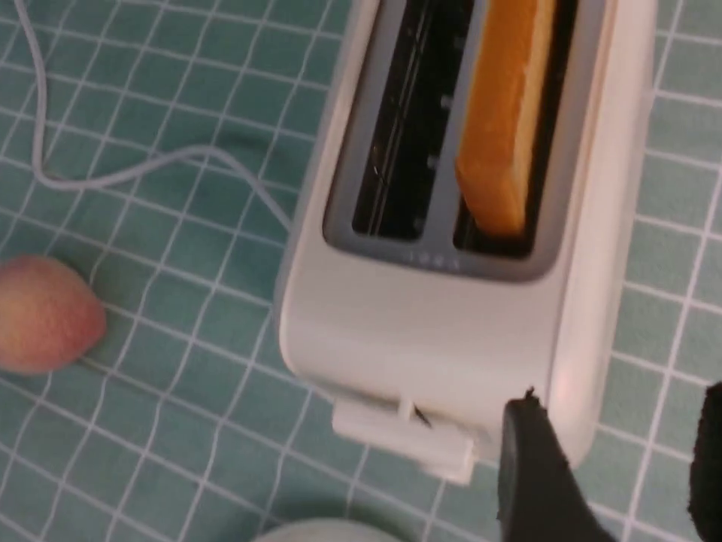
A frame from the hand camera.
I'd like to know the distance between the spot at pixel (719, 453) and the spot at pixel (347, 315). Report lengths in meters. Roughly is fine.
0.16 m.
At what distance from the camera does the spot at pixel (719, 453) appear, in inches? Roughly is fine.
4 in.
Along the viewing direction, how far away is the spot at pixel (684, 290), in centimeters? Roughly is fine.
39 cm.
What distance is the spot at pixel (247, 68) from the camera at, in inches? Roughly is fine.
20 in.
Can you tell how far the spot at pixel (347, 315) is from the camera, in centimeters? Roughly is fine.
25 cm.
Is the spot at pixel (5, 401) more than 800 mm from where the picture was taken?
No.
